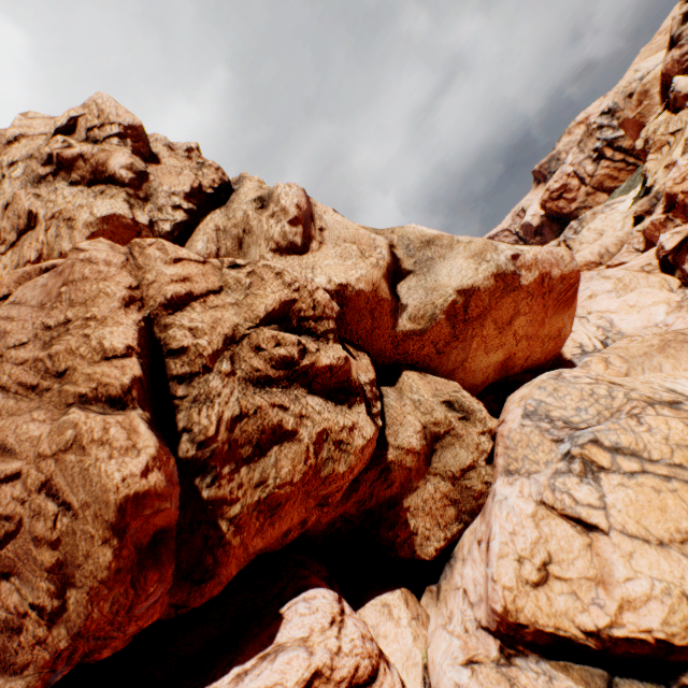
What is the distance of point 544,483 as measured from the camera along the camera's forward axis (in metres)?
8.12

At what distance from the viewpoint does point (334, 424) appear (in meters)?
8.39

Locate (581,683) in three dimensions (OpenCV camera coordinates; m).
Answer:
(4.48, 6.41, 6.50)

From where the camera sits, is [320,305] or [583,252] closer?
[320,305]

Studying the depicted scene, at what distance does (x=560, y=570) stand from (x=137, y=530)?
817cm

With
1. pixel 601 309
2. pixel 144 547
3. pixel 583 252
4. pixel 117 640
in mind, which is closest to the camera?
pixel 144 547

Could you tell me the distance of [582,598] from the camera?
6707 mm

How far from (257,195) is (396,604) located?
47.6ft

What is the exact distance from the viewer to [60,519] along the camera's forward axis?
5.63m

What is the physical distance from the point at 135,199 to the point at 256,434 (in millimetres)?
10637

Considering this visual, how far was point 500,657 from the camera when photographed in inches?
296

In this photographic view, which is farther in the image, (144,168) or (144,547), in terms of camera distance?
(144,168)

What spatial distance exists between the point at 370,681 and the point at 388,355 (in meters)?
8.18

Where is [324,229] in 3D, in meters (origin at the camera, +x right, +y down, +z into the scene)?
(-0.66, -3.82, 11.48)

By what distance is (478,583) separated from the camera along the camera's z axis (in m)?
9.15

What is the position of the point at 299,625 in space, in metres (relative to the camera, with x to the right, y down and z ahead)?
(-1.03, 6.48, 7.93)

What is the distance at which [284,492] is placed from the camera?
7.97 meters

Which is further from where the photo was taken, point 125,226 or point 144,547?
point 125,226

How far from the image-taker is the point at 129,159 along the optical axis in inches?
512

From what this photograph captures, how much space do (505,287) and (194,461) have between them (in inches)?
386

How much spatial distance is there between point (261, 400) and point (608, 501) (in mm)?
7797

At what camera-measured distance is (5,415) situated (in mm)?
6438

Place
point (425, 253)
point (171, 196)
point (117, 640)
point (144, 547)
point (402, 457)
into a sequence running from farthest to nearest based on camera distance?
point (171, 196), point (425, 253), point (402, 457), point (117, 640), point (144, 547)
